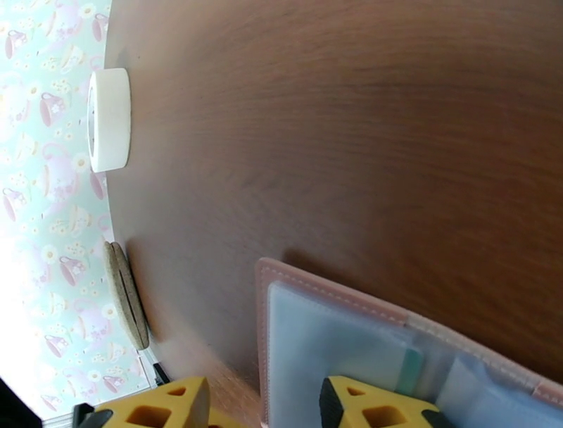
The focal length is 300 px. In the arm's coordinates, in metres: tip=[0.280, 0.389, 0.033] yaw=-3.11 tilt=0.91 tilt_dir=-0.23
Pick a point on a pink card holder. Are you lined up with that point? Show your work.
Pink card holder: at (321, 329)
Spot straight below the gripper: (322, 357)
Offset right in the image ~ -0.002 m
Offset up in the image ~ 0.012 m
Image right, in the arm's axes = (cos(yaw), sin(yaw)) = (cos(-3.11), sin(-3.11)) = (-1.000, -0.032)
Image up, in the arm's axes = (-sin(yaw), cos(yaw)) = (0.032, -1.000)
Move = offset right * image right + offset up * image up = -0.002 * (-1.000, -0.032) + 0.012 * (0.032, -1.000) = (0.002, -0.012) m
New position = tip + move = (0.280, 0.389) + (0.002, -0.012) = (0.282, 0.377) m
Length of the move = sqrt(0.002**2 + (-0.012)**2) = 0.012 m
Lined up (within 0.02 m)? 0.012 < 0.02, so yes
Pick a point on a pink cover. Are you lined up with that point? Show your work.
Pink cover: at (270, 271)
Spot straight below the gripper: (322, 357)
Offset right in the image ~ -0.029 m
Offset up in the image ~ 0.026 m
Image right, in the arm's axes = (cos(yaw), sin(yaw)) = (cos(-3.11), sin(-3.11)) = (-1.000, -0.032)
Image up, in the arm's axes = (-sin(yaw), cos(yaw)) = (0.032, -1.000)
Move = offset right * image right + offset up * image up = -0.029 * (-1.000, -0.032) + 0.026 * (0.032, -1.000) = (0.030, -0.025) m
New position = tip + move = (0.280, 0.389) + (0.030, -0.025) = (0.310, 0.364) m
Length of the move = sqrt(0.030**2 + (-0.025)**2) = 0.039 m
Lined up (within 0.02 m)? 0.039 >= 0.02, so no
